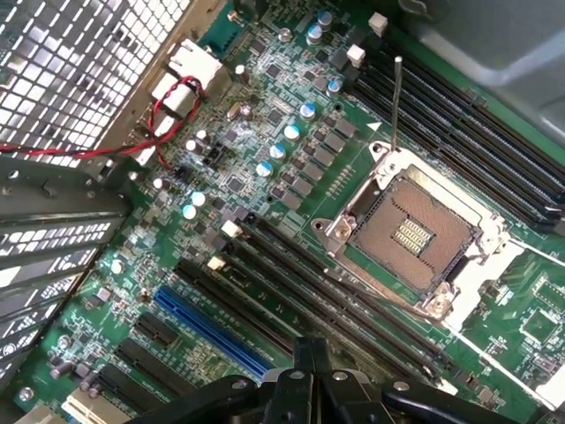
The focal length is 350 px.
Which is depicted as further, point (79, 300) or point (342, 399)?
point (79, 300)

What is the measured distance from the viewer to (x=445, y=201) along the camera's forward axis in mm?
202

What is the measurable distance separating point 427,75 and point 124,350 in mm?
238

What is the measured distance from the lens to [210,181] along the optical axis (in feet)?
0.68

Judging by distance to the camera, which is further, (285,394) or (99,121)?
(99,121)

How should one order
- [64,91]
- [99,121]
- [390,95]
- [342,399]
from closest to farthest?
[342,399] → [64,91] → [99,121] → [390,95]

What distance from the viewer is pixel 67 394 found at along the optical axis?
0.708 ft

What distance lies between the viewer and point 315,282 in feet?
0.67

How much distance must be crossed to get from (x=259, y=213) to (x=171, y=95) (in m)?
0.08

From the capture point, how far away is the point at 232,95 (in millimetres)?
206

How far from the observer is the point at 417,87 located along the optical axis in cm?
19.8

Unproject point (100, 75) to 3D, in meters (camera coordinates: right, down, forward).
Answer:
(-0.077, -0.059, 0.146)

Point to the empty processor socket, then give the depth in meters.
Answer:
(415, 235), 0.204 meters

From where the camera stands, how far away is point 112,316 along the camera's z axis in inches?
8.41

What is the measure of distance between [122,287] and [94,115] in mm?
106

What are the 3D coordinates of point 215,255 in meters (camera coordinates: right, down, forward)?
(-0.040, 0.024, 0.209)

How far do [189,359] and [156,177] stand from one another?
114mm

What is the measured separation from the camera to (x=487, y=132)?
0.20 m
